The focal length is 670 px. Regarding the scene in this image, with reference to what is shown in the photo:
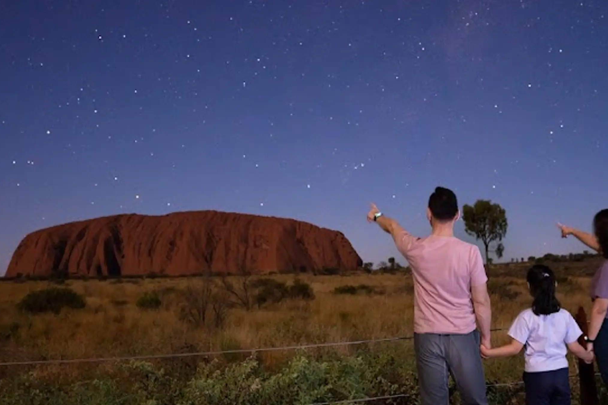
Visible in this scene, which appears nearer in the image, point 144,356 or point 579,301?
point 144,356

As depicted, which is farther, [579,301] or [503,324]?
[579,301]

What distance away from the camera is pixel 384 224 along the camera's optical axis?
4989mm

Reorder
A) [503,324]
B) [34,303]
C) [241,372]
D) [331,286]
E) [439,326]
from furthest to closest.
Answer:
[331,286], [34,303], [503,324], [241,372], [439,326]

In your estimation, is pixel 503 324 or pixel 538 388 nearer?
pixel 538 388

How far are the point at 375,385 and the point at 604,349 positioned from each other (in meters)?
2.29

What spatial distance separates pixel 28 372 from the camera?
27.5 feet

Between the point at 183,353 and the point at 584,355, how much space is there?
4.33m

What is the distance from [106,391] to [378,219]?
2.59 meters

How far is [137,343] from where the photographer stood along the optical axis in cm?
1167

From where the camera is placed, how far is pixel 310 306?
20966 millimetres

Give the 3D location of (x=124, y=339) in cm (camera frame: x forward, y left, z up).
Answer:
(1441, 370, -282)

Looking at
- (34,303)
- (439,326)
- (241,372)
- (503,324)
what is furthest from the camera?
(34,303)

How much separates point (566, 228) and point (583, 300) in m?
15.0

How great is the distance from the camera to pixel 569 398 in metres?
4.75

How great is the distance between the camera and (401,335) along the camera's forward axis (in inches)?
473

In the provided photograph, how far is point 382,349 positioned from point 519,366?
1702mm

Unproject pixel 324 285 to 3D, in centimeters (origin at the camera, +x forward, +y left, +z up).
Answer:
(3463, -108, -423)

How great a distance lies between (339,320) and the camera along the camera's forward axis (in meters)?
16.0

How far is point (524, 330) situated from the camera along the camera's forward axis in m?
4.72

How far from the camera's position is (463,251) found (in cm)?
467

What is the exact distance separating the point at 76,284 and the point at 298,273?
19122 millimetres

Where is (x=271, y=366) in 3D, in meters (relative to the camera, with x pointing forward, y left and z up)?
(9.63, 0.44, -2.29)
